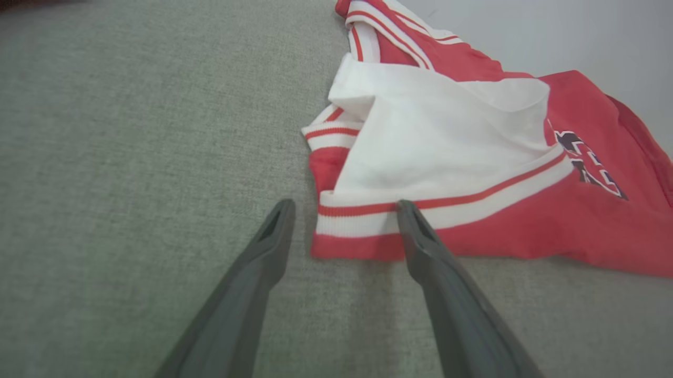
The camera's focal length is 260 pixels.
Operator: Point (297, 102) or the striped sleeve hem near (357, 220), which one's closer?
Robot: The striped sleeve hem near (357, 220)
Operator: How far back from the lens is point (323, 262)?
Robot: Approx. 4.0 in
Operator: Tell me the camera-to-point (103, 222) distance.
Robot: Approx. 3.2 in
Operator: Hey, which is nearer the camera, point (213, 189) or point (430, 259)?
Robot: Point (430, 259)
